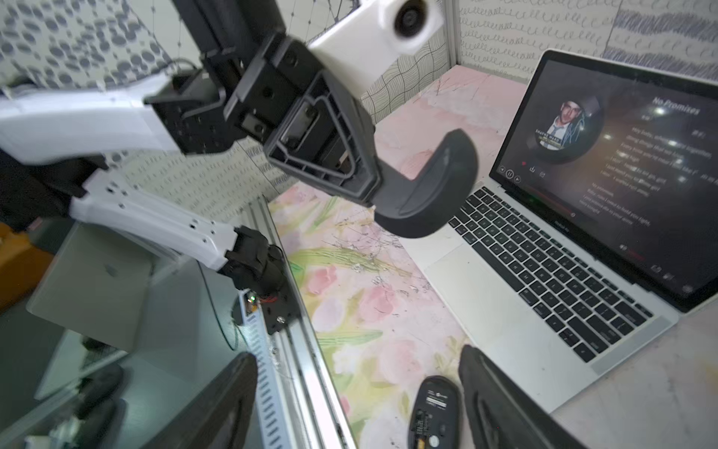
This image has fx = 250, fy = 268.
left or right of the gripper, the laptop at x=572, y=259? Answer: Right for the laptop at x=572, y=259.
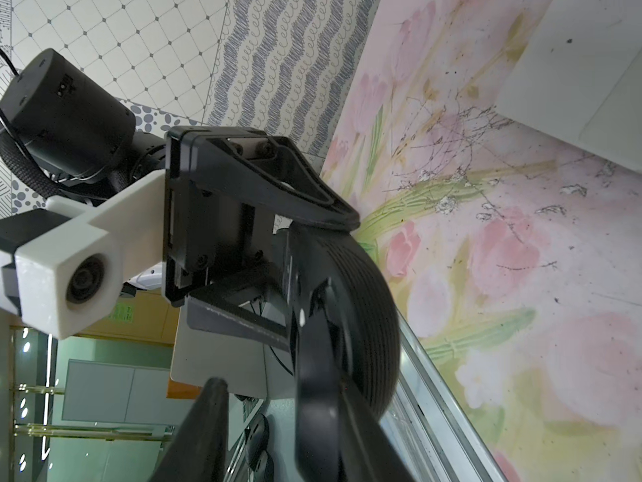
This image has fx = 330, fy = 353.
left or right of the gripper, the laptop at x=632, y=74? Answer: Right for the laptop at x=632, y=74.
